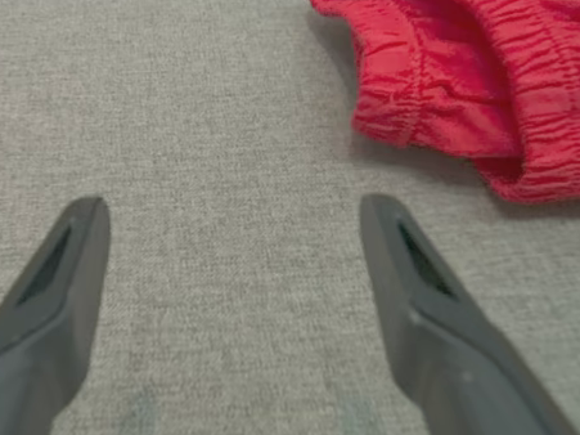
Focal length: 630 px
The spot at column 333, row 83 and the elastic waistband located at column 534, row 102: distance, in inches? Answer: Just about 3.1 inches.
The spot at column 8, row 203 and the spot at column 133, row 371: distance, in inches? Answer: Just about 2.6 inches.
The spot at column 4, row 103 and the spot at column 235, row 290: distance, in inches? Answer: Just about 4.2 inches.
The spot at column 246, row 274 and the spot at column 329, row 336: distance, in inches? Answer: Just about 1.1 inches.
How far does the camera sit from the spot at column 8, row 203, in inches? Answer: Roughly 6.9 inches from the viewpoint.
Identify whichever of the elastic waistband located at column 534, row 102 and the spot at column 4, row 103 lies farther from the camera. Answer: Probably the spot at column 4, row 103.
